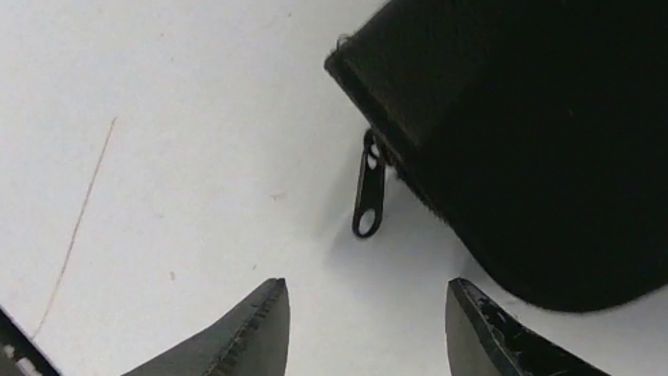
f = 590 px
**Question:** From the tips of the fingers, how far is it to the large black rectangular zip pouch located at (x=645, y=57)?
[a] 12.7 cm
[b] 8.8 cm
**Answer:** b

